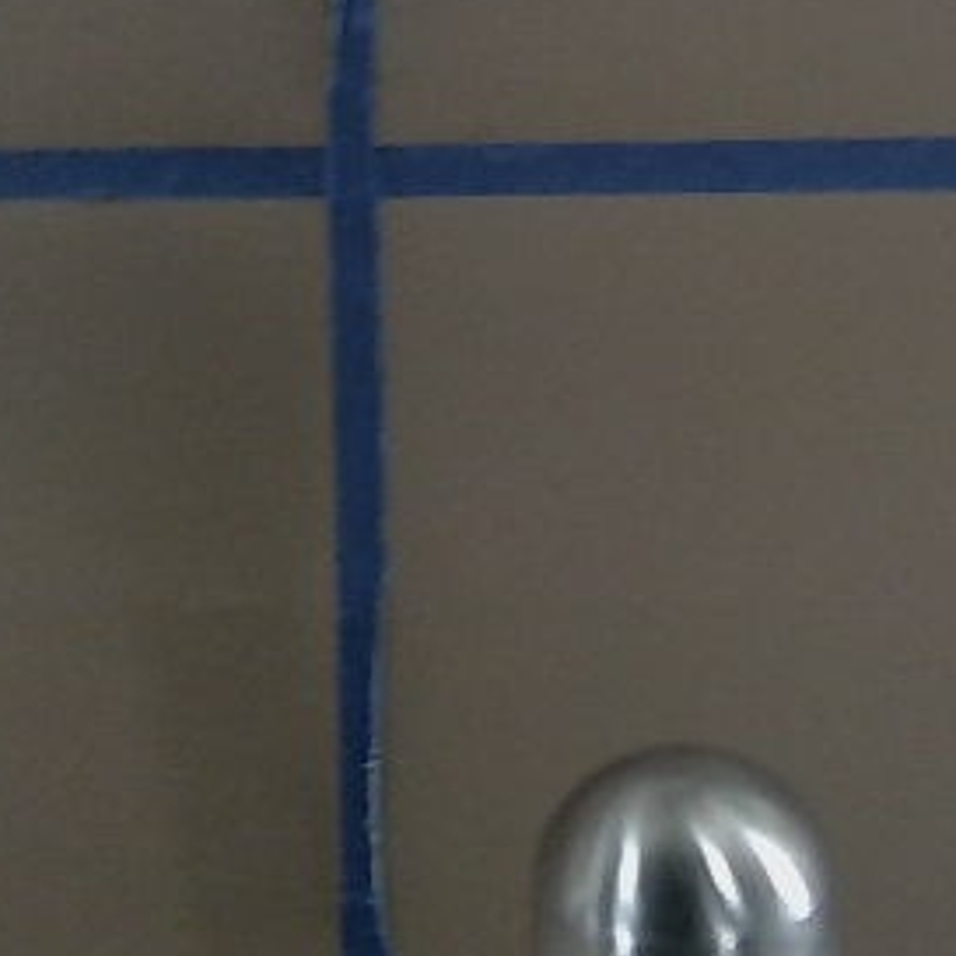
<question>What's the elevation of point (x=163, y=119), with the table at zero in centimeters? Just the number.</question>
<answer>0.0</answer>
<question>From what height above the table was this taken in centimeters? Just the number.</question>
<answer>30.3</answer>
